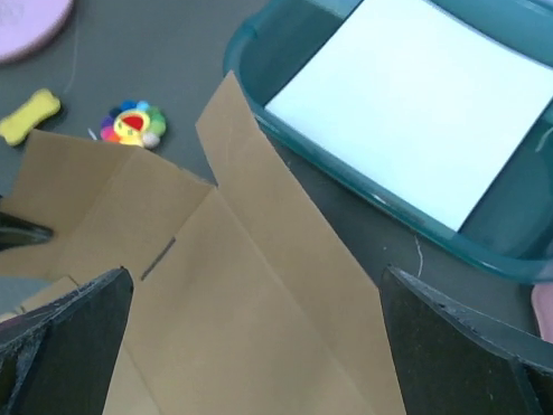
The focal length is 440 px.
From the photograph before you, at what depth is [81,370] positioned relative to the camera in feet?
0.345

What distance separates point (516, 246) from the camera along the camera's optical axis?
15.77 inches

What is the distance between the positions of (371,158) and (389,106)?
5.9 centimetres

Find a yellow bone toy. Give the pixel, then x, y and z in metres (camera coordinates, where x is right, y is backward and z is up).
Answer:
[28, 115], at (-0.277, -0.482, 0.102)

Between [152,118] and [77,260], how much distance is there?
18.4 centimetres

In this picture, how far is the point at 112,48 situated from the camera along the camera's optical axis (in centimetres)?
53.6

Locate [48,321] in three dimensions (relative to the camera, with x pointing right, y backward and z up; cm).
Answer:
(-5.0, -9.4, -2.5)

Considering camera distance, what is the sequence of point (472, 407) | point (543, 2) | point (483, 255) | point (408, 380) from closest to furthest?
point (472, 407)
point (408, 380)
point (483, 255)
point (543, 2)

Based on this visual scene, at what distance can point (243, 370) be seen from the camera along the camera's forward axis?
1.173ft

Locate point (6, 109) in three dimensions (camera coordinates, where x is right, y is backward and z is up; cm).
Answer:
(-32.1, -51.2, 11.7)

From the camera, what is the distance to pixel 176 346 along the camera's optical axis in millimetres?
380

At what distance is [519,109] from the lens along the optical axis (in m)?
0.421

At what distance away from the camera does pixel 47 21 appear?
1.778 feet

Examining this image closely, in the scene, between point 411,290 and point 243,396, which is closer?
point 411,290

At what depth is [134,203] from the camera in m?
0.334

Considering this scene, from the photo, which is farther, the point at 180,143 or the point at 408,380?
the point at 180,143

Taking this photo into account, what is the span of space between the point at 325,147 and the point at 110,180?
197 millimetres

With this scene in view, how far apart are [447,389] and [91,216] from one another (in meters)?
0.294
